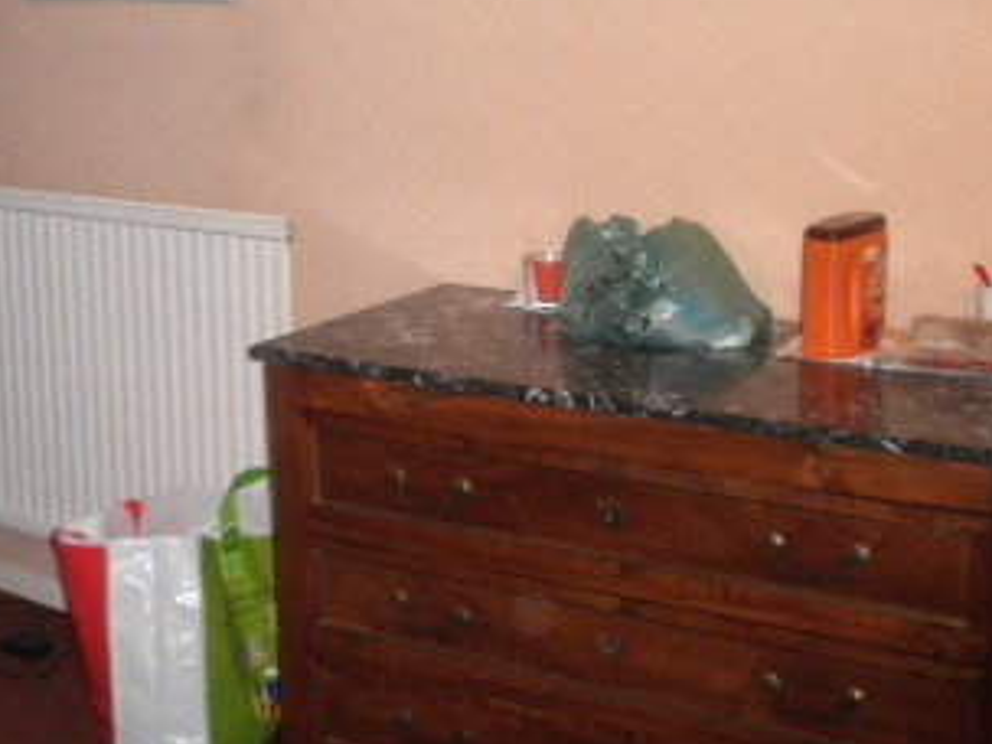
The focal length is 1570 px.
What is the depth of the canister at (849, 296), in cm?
233.4
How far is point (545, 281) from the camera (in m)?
2.593
